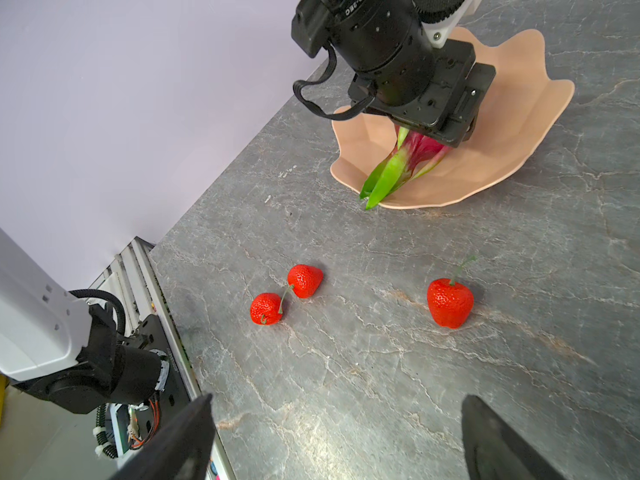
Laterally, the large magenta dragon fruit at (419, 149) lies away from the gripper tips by 3.9 inches to the right.
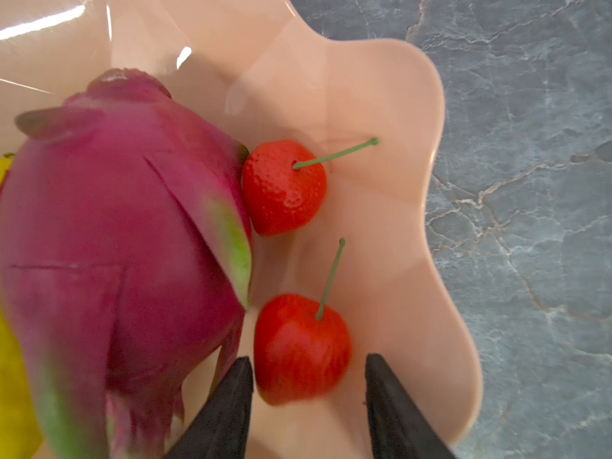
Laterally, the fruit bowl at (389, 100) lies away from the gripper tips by 1.3 inches to the right.
